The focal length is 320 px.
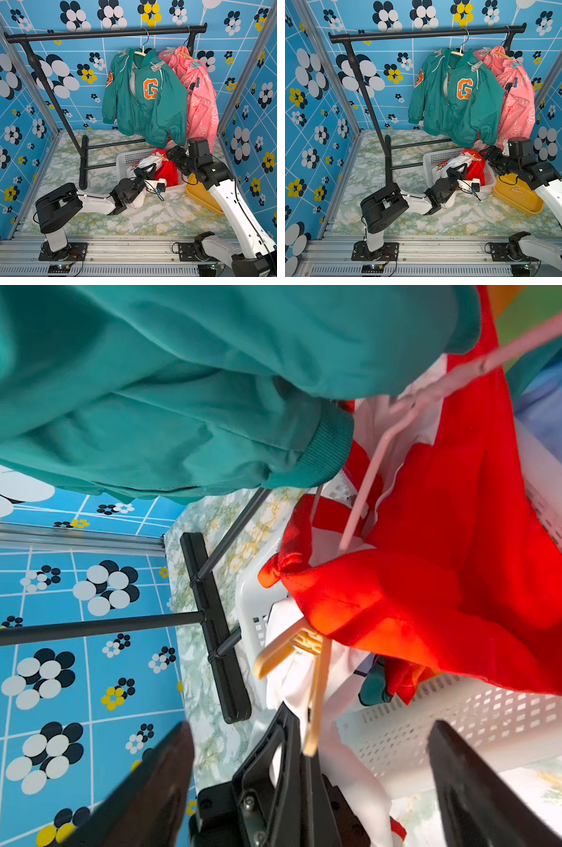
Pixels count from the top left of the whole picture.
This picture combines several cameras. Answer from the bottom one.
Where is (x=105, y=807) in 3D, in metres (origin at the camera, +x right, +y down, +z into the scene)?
(-0.036, 0.046, 0.068)

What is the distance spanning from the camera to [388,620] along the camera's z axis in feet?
0.452

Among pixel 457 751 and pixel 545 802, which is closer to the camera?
pixel 457 751

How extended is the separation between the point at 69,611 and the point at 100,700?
212 millimetres

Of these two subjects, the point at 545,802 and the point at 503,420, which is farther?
the point at 545,802

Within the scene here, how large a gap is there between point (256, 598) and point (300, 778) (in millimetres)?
283

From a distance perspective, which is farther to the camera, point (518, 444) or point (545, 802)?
point (545, 802)

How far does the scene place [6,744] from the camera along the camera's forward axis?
63.7 centimetres

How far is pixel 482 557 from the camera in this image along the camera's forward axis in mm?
208

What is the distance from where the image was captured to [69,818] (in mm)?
648

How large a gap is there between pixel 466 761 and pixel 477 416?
196mm

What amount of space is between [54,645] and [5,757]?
200mm

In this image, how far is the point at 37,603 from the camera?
0.756m

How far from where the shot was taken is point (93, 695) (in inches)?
29.33

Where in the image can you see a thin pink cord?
(371,479)

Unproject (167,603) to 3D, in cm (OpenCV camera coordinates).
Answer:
(-32.2, 10.1, 93.6)

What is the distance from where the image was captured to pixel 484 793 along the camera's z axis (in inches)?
2.48

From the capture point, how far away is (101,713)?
0.741m
